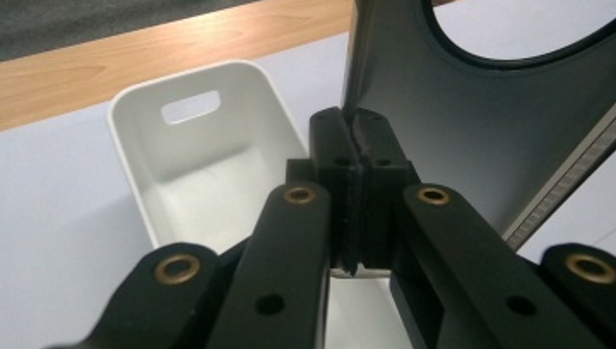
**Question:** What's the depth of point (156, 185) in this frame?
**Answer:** ~29 centimetres

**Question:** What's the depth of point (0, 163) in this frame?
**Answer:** ~29 centimetres

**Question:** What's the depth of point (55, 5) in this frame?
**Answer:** ~125 centimetres

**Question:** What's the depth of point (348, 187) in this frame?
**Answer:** ~9 centimetres

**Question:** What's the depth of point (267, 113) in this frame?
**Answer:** ~26 centimetres

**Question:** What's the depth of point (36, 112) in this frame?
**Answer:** ~34 centimetres

